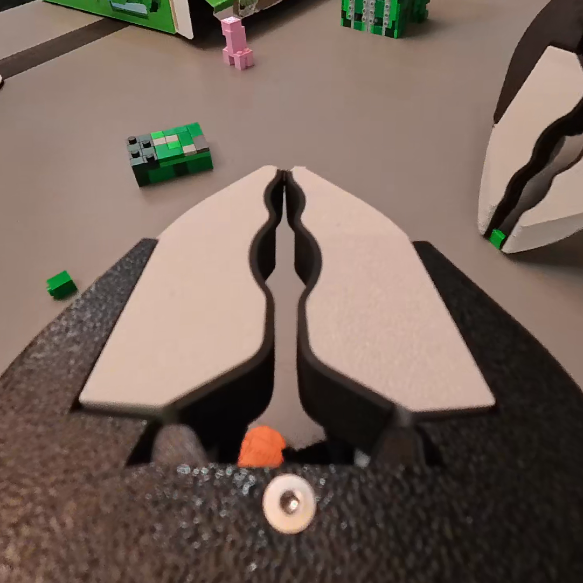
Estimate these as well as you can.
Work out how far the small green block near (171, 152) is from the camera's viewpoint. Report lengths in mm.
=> The small green block near (171, 152) has a depth from the camera of 254 millimeters.
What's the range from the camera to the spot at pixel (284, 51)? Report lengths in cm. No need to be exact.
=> The distance between the lens and the spot at pixel (284, 51) is 37 centimeters.
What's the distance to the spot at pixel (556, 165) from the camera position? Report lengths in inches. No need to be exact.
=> The spot at pixel (556, 165) has a depth from the camera of 10 inches.
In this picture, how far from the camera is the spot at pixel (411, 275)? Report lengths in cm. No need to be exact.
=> Looking through the camera, the spot at pixel (411, 275) is about 9 centimeters away.
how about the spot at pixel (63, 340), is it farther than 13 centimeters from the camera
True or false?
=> false
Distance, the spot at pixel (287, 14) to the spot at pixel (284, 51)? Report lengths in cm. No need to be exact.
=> The segment joining the spot at pixel (287, 14) and the spot at pixel (284, 51) has a length of 10 centimeters.
